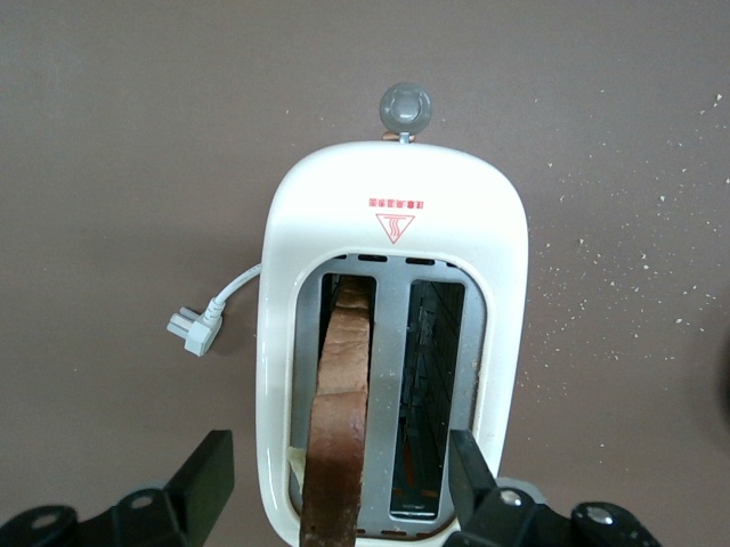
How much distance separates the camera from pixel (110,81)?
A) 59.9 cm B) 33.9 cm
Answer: B
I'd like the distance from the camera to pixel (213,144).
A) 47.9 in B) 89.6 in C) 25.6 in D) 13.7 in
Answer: D
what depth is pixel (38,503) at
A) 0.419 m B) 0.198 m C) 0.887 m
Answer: A
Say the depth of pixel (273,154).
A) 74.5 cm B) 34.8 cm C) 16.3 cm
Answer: B
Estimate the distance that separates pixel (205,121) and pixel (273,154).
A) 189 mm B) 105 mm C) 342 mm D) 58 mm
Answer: D
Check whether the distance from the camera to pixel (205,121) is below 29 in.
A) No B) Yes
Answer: B
